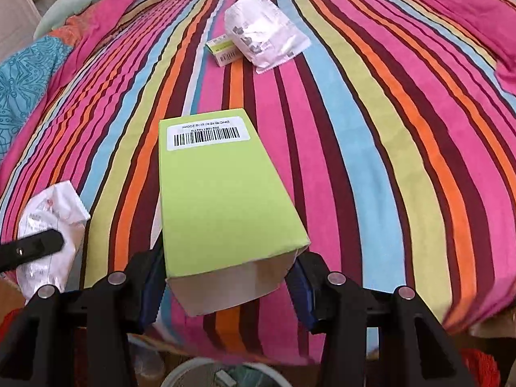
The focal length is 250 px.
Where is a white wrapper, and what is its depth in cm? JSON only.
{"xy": [257, 27], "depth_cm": 25.1}
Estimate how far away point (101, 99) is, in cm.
39.0
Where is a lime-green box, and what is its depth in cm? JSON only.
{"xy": [235, 235], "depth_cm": 7.8}
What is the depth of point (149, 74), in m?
0.38
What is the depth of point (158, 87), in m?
0.34
